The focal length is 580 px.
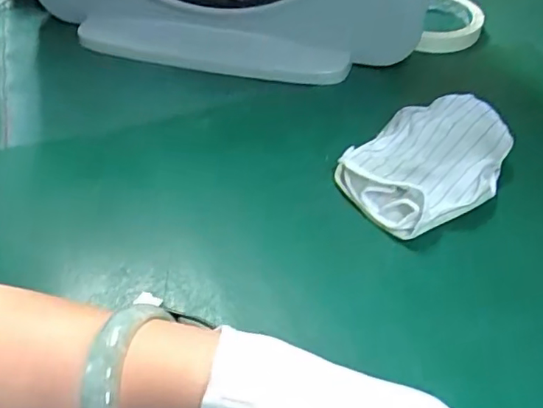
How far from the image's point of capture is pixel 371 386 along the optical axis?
23.3 centimetres

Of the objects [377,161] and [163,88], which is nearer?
[377,161]

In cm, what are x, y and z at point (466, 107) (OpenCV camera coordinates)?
(14.0, -6.9, 41.9)

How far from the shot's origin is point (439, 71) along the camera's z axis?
1.711 ft

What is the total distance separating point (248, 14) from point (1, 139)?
0.229 m

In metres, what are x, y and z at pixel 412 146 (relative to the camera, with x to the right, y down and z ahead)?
(0.099, -0.040, 0.407)

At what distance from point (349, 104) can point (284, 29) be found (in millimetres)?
93

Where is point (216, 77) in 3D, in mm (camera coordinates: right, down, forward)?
(-48, -111, 507)

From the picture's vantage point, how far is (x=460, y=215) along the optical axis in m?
0.383

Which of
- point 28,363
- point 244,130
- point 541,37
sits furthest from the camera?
point 541,37

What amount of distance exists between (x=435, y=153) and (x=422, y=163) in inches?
0.49

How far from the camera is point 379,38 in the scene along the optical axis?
506 millimetres

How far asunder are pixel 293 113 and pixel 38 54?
0.815 ft

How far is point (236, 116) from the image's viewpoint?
1.532ft

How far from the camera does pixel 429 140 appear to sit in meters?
0.407

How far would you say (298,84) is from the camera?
49.6 cm

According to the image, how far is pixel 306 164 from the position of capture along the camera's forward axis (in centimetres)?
42.6

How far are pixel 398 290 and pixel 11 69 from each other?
375mm

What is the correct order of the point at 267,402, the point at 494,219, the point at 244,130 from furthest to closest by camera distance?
1. the point at 244,130
2. the point at 494,219
3. the point at 267,402

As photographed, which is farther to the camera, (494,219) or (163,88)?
(163,88)

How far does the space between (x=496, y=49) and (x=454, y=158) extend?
21.0 centimetres

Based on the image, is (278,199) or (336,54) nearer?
(278,199)

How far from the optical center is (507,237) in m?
0.383
